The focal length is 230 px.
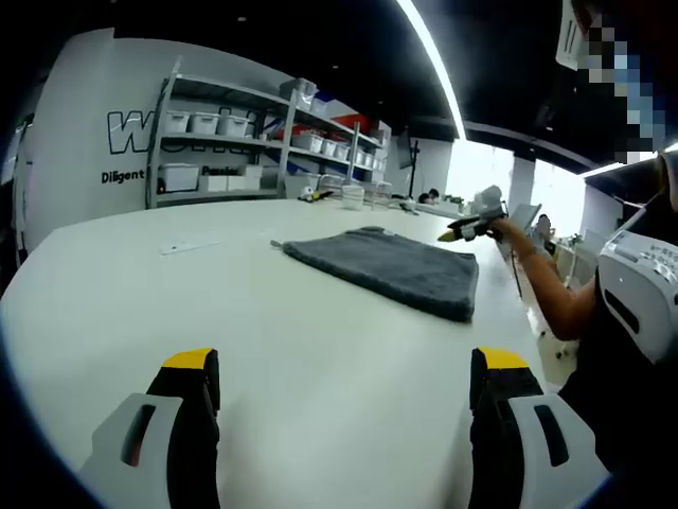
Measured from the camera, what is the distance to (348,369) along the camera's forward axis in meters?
0.172

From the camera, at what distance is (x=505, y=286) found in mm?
398

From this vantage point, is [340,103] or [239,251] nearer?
[239,251]

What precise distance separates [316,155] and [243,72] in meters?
1.702

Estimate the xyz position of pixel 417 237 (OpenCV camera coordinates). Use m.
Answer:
(0.265, -0.059, 0.766)

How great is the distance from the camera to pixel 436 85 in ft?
9.989

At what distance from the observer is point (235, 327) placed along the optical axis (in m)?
0.197

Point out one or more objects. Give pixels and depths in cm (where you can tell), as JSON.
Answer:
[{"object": "dark grey folded towel", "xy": [381, 270], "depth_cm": 36.5}, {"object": "white table", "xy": [138, 286]}]

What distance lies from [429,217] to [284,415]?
5.137ft

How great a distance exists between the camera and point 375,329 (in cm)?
23.3

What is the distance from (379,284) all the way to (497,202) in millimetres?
366

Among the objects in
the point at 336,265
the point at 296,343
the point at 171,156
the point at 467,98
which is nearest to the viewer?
the point at 296,343

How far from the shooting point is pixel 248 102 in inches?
84.59

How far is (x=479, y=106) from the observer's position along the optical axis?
3.345 meters

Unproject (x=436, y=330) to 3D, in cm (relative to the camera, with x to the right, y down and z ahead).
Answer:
(11.1, 9.1, 23.9)

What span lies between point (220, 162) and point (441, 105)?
4.619m

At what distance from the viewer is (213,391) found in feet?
0.267

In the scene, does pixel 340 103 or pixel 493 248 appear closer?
pixel 493 248
